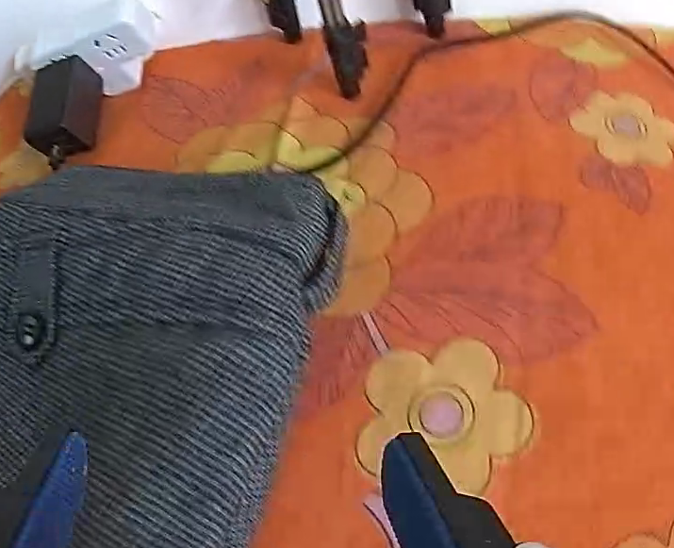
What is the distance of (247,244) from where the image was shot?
0.771 ft

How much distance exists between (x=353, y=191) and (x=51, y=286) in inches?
6.47

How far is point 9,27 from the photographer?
426mm

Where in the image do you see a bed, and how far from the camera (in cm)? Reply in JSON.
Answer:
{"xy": [650, 282], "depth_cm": 25.2}

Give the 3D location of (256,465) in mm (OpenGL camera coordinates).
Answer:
(-28, -70, -204)

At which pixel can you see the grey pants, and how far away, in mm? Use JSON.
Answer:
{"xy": [94, 376], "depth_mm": 224}

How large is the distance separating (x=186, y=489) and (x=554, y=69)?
0.330 metres

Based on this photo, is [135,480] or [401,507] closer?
[401,507]

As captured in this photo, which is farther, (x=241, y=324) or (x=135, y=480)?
(x=241, y=324)

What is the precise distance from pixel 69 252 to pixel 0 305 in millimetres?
47

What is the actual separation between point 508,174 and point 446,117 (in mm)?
58

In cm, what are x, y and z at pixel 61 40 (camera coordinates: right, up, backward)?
(-19.4, 17.5, -36.7)

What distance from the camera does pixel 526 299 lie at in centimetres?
25.9

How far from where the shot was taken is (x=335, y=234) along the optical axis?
25.2 centimetres

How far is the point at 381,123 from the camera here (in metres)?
0.343

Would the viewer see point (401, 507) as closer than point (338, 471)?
Yes

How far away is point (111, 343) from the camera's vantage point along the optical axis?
0.747 ft

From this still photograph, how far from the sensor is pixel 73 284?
0.802 feet

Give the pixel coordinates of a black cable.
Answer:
[653, 55]

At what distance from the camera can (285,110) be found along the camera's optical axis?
1.201 ft
